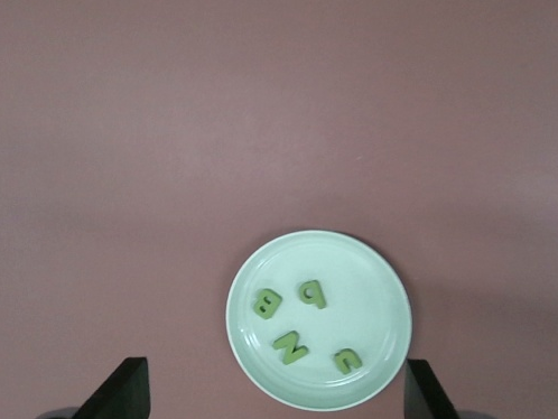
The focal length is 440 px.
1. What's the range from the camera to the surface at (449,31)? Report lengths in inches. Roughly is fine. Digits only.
17
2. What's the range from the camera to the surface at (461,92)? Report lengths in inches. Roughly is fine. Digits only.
17
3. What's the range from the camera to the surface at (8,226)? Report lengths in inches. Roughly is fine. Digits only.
22
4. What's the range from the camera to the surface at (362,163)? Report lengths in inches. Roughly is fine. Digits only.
18
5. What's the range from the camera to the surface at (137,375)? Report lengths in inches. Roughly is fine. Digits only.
6
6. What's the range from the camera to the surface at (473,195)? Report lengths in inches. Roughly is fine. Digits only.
17
